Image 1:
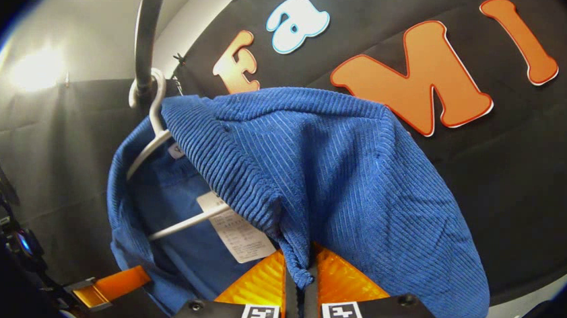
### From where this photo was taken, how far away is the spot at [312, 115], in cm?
16.3 cm

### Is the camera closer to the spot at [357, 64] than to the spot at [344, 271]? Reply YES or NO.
NO

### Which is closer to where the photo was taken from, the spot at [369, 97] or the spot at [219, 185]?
the spot at [219, 185]

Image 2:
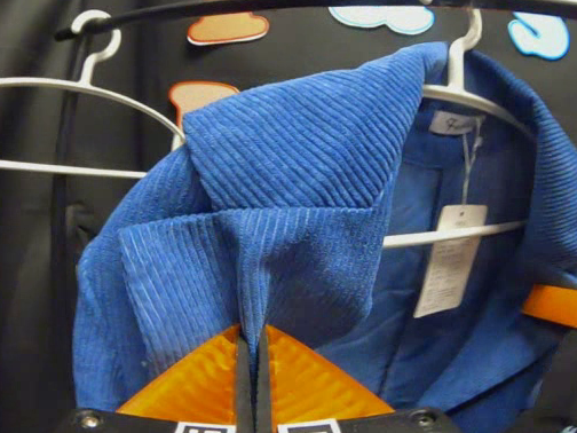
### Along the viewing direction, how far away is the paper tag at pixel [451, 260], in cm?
23.3 cm

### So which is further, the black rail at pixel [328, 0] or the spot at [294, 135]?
the black rail at pixel [328, 0]

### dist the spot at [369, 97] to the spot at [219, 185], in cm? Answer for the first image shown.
51.7 cm

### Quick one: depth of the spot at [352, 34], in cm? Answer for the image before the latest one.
51.5 cm

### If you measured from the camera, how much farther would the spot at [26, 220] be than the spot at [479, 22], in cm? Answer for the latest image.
44.0 cm

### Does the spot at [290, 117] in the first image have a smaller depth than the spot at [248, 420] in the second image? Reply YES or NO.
NO

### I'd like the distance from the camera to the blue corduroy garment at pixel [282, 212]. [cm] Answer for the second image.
12.5 cm

